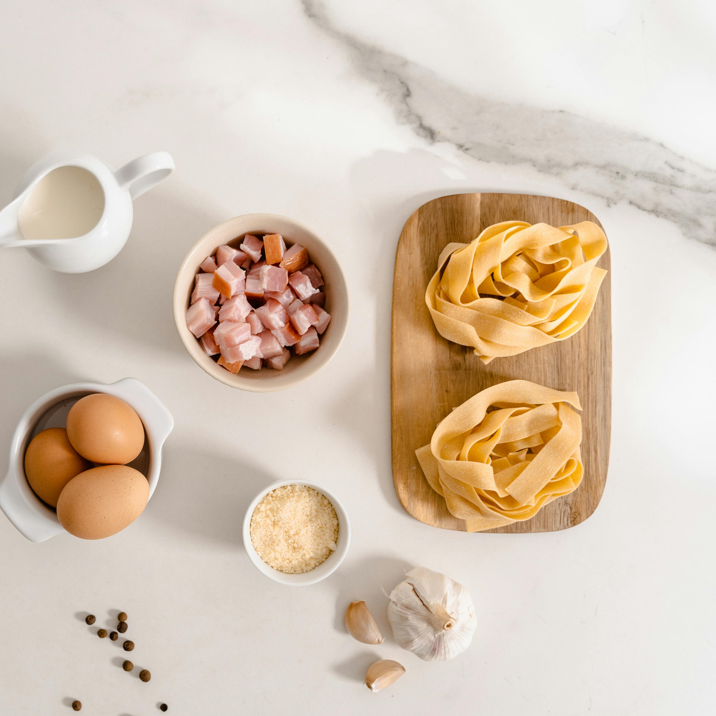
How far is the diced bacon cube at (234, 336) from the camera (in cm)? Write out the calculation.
Edges: (214, 334), (251, 334)
True size ≈ 2.5 cm
Size in pixels = 251 - 214 = 37 px
Focal length ≈ 1070 px
Depth = focal length · true size / size in pixels = 1070 · 2.5 / 37 = 72.3 cm
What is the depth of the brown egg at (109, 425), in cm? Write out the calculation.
Edges: (66, 428), (143, 428)
True size ≈ 5.0 cm
Size in pixels = 143 - 66 = 77 px
Depth = focal length · true size / size in pixels = 1070 · 5.0 / 77 = 69.5 cm
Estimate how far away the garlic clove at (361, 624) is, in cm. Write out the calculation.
Edges: (352, 602), (375, 644)
True size ≈ 3.4 cm
Size in pixels = √((375 - 352)² + (644 - 602)²) = 48 px
Depth = focal length · true size / size in pixels = 1070 · 3.4 / 48 = 75.8 cm
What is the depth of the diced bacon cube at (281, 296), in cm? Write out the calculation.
Edges: (263, 296), (295, 296)
True size ≈ 2.1 cm
Size in pixels = 295 - 263 = 32 px
Depth = focal length · true size / size in pixels = 1070 · 2.1 / 32 = 70.2 cm
